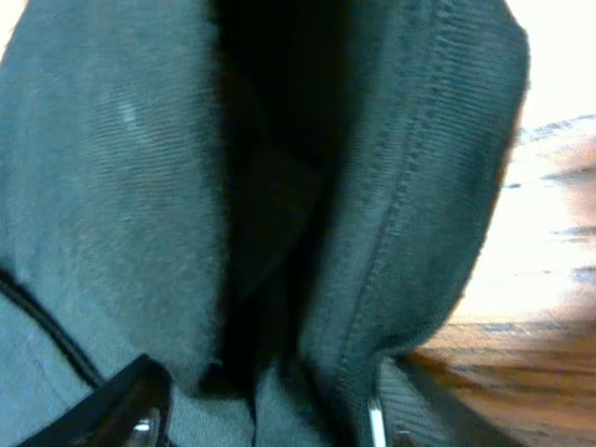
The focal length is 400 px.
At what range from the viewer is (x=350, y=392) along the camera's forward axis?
9.3 centimetres

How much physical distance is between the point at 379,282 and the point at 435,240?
0.047 ft

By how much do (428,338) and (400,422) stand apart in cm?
1.9

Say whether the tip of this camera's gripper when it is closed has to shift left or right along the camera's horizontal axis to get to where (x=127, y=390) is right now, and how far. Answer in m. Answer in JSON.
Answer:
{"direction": "left", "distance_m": 0.024}

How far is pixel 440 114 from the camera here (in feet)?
0.258

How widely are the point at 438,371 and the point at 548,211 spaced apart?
0.137 ft

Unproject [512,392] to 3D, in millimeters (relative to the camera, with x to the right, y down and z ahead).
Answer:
(44, 35, 86)

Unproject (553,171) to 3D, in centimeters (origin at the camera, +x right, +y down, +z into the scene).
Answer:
(4.8, -1.0, 7.8)

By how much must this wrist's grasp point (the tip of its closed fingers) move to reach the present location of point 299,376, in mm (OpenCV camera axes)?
(7, 2, 0)

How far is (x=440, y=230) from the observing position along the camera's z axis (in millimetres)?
84

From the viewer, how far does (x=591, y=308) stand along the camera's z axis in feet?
0.255

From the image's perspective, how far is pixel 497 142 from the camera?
0.263 ft

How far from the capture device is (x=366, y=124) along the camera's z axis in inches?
3.29

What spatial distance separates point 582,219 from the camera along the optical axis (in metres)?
0.077

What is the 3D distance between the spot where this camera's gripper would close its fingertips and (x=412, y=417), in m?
0.034

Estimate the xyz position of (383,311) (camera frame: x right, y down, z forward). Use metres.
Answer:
(0.018, 0.019, 0.088)

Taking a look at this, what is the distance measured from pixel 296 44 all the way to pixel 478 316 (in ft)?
0.234

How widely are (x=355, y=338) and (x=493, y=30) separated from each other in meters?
0.066

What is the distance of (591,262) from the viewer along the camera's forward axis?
3.03 inches

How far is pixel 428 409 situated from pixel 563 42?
6.9 centimetres

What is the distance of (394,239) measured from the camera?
0.276ft
